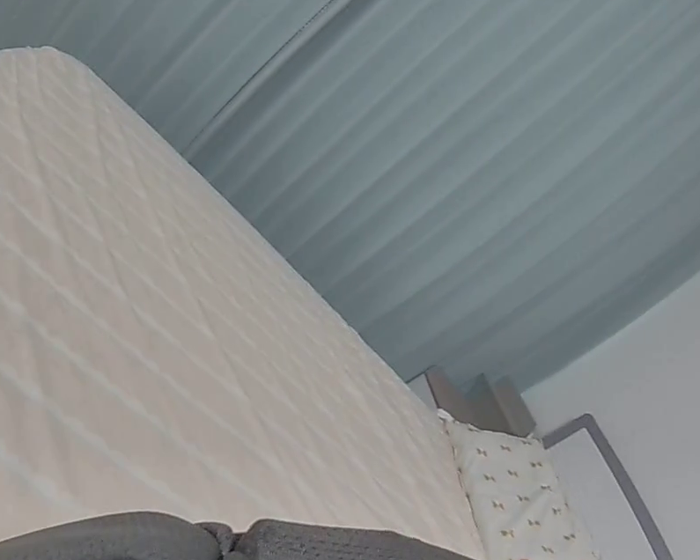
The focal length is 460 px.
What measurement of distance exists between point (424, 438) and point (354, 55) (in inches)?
45.49

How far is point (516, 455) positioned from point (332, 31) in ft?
4.885

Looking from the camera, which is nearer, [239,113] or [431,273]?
[239,113]

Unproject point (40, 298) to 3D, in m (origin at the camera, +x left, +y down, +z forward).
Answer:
(0.342, 0.014, 0.432)

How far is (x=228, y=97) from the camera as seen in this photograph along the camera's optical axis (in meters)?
1.380

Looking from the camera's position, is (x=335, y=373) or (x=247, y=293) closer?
(x=247, y=293)

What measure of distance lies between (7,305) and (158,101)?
1172 mm

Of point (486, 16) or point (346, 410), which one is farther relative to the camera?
point (486, 16)

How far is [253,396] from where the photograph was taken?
0.688 m

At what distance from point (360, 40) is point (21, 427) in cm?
139.2

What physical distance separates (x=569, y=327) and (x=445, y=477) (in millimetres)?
981

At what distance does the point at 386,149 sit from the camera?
1.505 meters

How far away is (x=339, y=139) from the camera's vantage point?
147.9 centimetres

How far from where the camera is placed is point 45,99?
0.725 m

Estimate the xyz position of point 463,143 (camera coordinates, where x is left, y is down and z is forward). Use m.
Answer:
(-0.382, -0.443, 1.524)

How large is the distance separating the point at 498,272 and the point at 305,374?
1075 millimetres

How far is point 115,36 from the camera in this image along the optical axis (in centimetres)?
125.0

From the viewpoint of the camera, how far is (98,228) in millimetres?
615

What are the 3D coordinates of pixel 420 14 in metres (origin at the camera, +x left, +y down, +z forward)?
(-0.248, -0.803, 1.341)

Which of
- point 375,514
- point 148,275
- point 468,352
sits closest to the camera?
point 148,275

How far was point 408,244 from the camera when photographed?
1.655 meters

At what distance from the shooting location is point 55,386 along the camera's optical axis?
1.246 feet

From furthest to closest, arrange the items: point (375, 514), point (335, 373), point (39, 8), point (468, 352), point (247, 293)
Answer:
point (468, 352)
point (39, 8)
point (335, 373)
point (247, 293)
point (375, 514)
